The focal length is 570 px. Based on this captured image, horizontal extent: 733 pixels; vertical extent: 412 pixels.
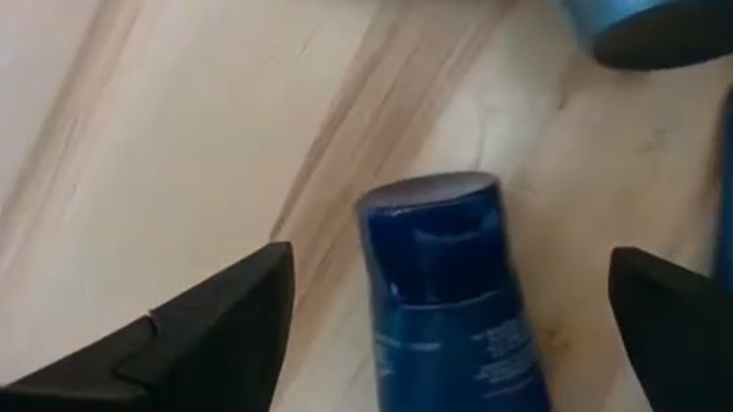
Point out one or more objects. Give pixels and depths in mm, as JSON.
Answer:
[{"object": "dark blue tube", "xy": [453, 331], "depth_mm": 105}]

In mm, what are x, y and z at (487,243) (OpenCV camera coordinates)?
(22, 7, 105)

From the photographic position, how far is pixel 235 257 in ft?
0.424

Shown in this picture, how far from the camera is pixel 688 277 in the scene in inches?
3.48

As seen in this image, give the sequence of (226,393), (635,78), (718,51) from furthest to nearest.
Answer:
(635,78) > (718,51) > (226,393)

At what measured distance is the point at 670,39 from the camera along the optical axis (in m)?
0.097

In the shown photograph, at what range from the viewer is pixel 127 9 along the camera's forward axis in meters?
0.125

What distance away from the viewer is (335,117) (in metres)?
0.126

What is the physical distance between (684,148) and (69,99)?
0.138 meters

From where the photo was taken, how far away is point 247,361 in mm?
86

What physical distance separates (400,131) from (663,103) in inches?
2.36

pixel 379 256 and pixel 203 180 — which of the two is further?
pixel 203 180

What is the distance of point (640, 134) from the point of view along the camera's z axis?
0.125 meters

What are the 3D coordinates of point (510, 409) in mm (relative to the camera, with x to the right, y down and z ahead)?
(27, 38, 108)

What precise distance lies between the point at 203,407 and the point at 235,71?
76mm

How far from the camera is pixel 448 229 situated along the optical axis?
0.337 feet

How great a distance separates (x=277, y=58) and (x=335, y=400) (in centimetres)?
7.7

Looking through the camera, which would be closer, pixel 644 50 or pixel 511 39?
pixel 644 50
